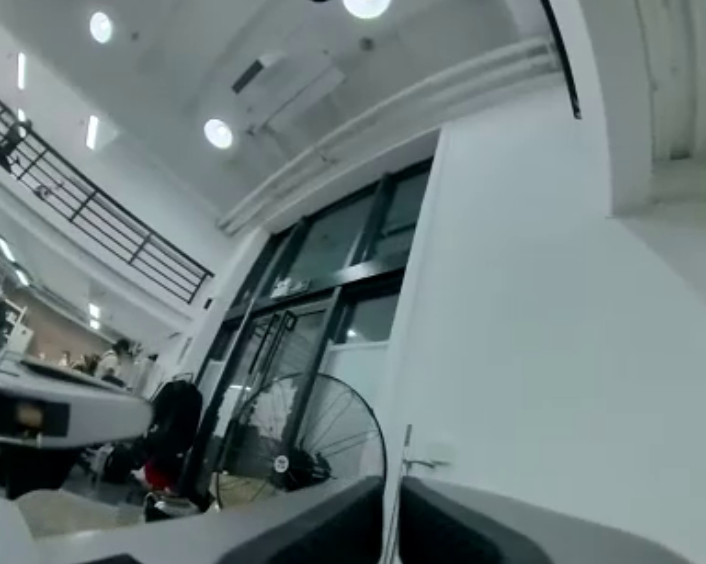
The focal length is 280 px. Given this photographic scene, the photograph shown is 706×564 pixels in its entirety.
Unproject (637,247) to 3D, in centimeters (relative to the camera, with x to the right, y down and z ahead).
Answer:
(119.0, -22.6, 85.7)

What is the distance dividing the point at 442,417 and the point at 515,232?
1.028m

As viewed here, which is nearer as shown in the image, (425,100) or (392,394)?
(392,394)

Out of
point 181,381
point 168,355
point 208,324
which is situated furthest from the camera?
point 168,355

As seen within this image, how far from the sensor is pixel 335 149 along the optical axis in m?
3.898

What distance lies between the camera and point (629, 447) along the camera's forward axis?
19.50 inches

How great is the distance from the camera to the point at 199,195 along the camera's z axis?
5.506 meters

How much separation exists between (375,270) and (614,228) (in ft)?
5.458

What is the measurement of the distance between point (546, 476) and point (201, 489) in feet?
10.304

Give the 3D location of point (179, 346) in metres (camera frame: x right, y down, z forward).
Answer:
(-2.924, 0.944, 4.303)

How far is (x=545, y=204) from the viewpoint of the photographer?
132.7cm

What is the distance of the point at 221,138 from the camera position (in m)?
4.298

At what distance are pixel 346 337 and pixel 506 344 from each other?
148.8cm

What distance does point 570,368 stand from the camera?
77.5 centimetres

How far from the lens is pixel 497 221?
4.831 ft

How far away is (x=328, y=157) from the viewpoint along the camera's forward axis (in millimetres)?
4020

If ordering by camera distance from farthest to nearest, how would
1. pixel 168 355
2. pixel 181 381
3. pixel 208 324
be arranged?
pixel 168 355, pixel 208 324, pixel 181 381

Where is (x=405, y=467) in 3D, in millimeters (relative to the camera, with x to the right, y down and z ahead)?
(188, 712, 906)

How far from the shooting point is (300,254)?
4.097m

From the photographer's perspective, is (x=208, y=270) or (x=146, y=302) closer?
(x=146, y=302)

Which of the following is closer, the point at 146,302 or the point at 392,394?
the point at 392,394

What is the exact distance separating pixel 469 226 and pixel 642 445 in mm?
1382

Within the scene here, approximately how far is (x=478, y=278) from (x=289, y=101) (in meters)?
3.911
